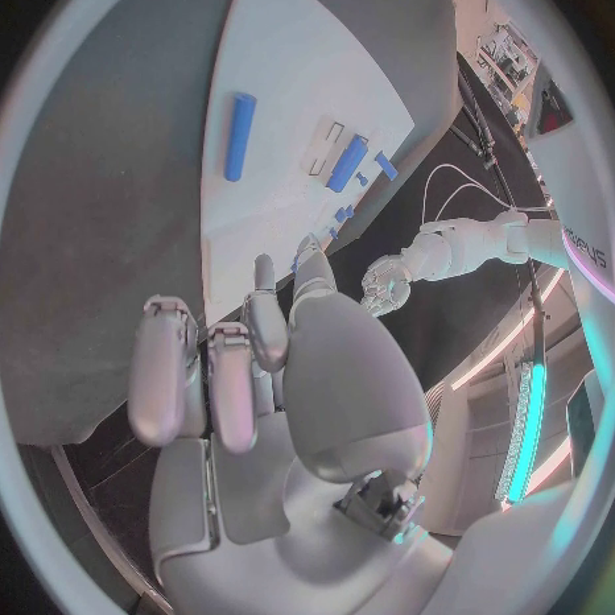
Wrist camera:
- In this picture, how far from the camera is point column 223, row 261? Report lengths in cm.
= 20.6
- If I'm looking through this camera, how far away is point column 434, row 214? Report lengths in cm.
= 59.8
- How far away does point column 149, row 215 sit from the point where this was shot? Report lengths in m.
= 0.092
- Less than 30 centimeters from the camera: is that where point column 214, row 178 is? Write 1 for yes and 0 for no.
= 1
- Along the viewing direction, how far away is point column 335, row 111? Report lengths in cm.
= 13.3
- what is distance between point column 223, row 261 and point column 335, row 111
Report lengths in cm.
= 18.7
